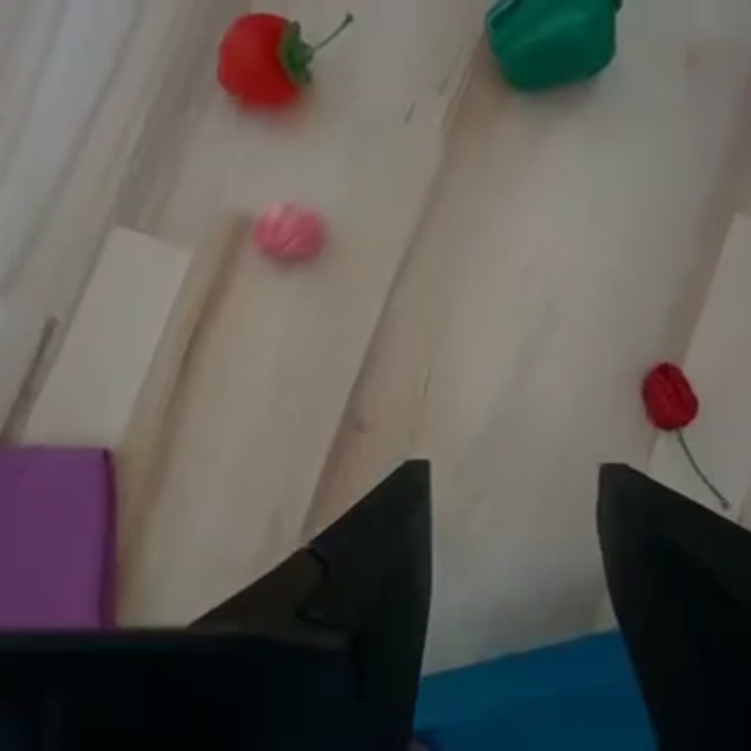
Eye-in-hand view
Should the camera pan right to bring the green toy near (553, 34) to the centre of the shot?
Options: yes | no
yes
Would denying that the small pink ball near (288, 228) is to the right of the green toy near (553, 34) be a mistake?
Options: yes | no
no
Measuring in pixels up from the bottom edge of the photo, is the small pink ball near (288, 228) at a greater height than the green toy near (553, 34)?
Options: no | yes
no
